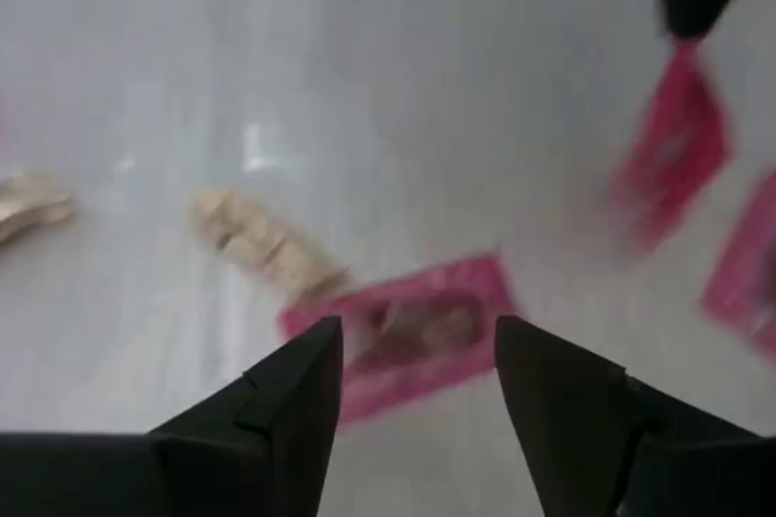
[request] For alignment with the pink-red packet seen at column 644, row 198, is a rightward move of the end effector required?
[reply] Yes.
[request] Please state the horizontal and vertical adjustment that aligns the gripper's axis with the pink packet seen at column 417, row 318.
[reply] Right: 6 mm, down: 43 mm.
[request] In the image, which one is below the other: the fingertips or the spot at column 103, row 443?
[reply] The spot at column 103, row 443.
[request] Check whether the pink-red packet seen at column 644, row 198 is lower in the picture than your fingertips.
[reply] No.
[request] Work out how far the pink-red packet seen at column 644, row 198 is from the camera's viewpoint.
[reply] 255 mm.
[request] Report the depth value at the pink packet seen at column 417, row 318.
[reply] 217 mm.
